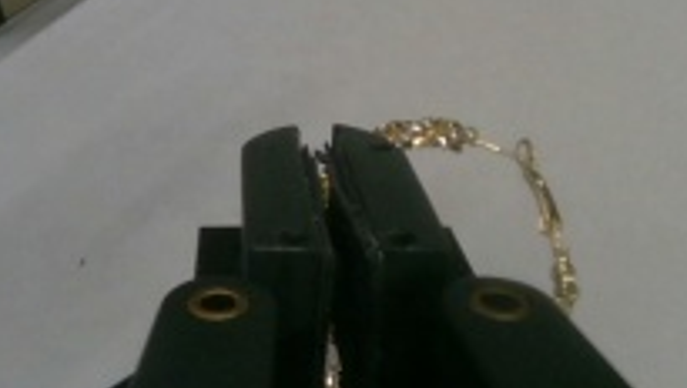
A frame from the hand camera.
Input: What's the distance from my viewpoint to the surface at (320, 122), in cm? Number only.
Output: 17
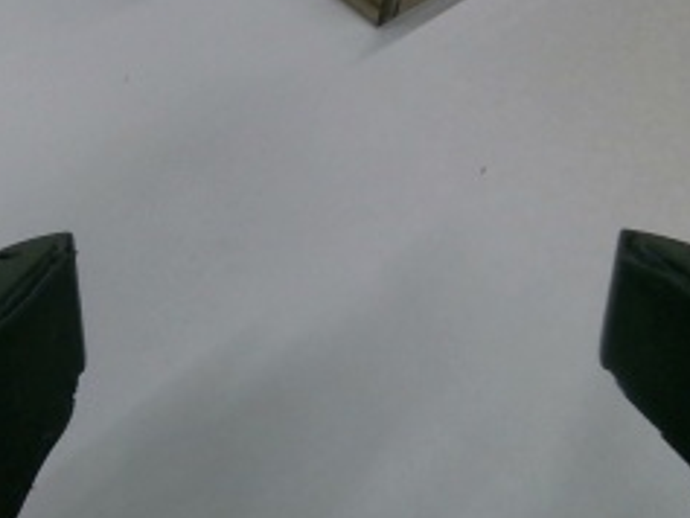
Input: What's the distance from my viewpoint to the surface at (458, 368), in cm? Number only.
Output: 14
